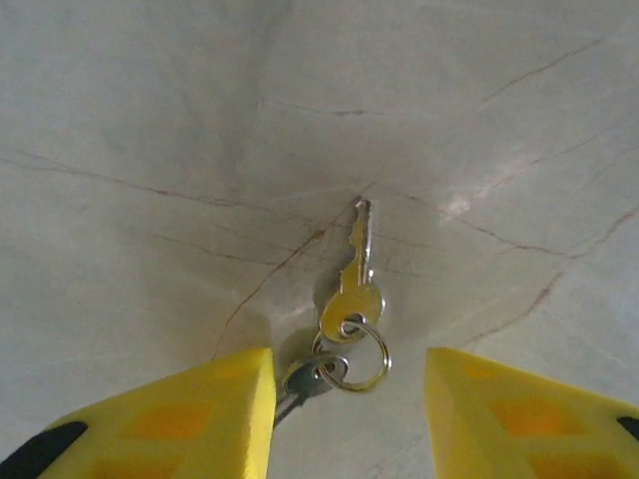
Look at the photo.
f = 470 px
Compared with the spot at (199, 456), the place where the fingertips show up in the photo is higher.
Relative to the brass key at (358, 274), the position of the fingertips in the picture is lower.
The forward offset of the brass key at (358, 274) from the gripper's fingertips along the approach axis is 7 mm.
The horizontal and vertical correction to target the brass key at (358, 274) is 2 mm to the right and 19 mm up.
